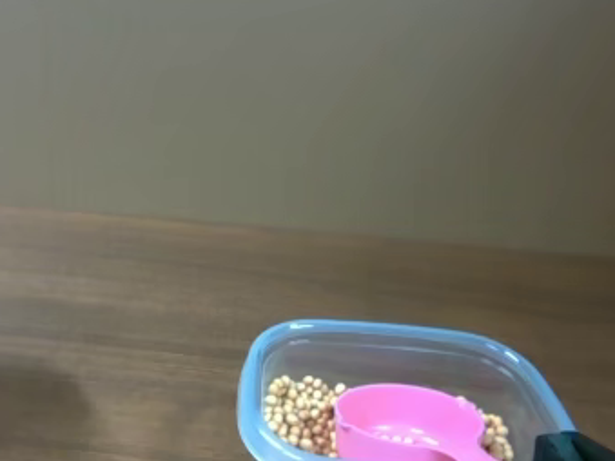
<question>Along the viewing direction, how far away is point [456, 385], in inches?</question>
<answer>14</answer>
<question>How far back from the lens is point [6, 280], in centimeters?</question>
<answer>47</answer>
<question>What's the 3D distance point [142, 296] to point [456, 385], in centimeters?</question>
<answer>26</answer>
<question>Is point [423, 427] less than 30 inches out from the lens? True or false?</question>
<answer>True.</answer>
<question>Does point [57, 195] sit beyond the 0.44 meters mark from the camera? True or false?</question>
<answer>True.</answer>
